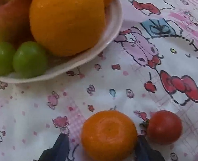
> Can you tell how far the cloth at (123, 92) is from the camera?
14.0 centimetres.
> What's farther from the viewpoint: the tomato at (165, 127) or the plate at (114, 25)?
The plate.
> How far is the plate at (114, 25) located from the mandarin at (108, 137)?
11.6 centimetres.
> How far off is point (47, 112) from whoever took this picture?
12.7 centimetres.
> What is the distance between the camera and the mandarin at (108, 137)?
9.2 centimetres.
